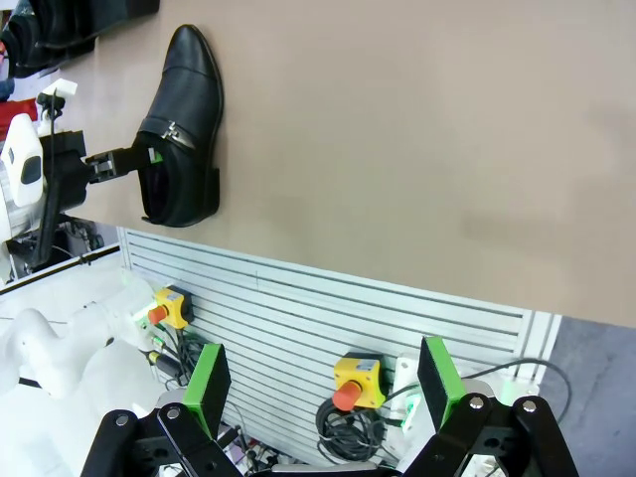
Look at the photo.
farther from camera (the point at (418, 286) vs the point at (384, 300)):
The point at (384, 300)
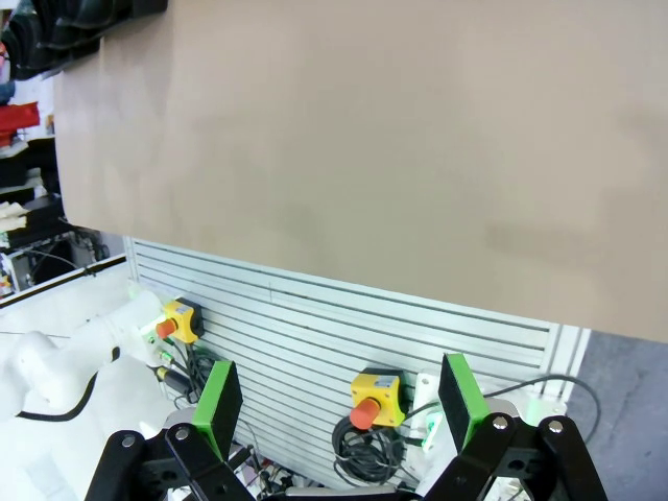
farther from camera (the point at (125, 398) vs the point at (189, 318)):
The point at (125, 398)
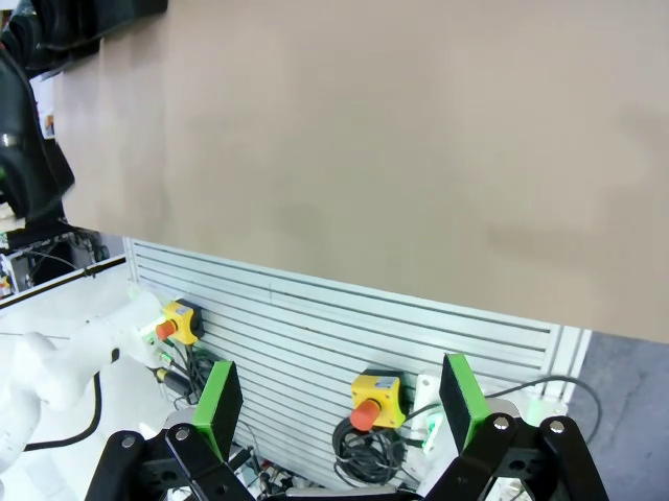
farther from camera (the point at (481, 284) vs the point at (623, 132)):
The point at (481, 284)
